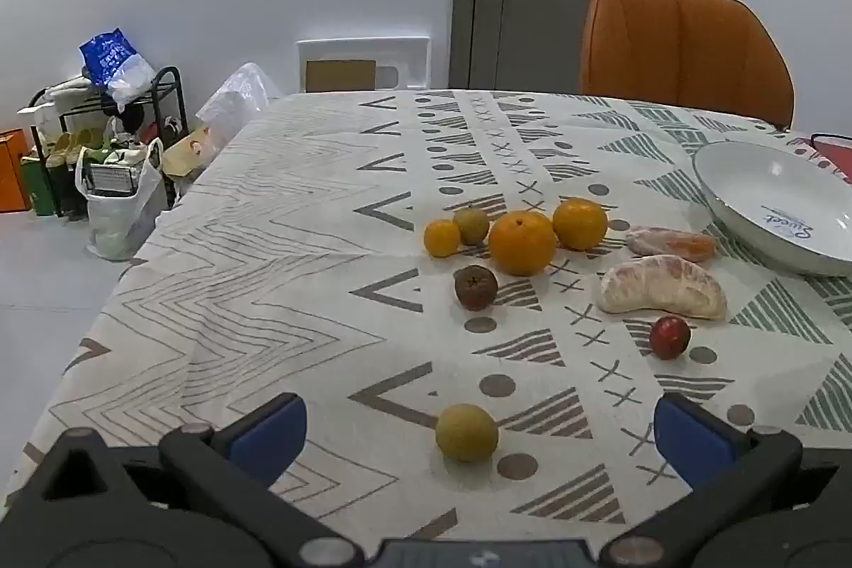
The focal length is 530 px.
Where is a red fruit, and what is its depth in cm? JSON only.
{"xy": [670, 336], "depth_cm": 27.8}
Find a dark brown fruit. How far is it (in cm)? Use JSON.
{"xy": [475, 286], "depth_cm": 30.1}
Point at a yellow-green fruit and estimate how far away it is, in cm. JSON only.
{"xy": [467, 432], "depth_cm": 21.7}
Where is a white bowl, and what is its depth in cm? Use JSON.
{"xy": [736, 168], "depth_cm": 46.2}
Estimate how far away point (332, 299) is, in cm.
30.4
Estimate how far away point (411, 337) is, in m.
0.285
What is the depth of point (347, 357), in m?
0.267
